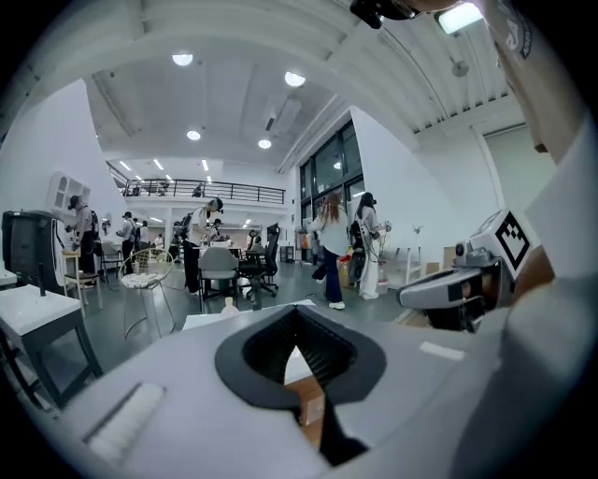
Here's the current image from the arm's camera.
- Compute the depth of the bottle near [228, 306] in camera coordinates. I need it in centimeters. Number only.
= 51
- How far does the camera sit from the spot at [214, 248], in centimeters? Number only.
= 141
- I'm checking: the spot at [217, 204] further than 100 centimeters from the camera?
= Yes
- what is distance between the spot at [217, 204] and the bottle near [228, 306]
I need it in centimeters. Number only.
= 207
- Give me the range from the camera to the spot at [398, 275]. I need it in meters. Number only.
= 2.09
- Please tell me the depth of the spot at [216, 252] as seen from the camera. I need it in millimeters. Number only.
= 1417
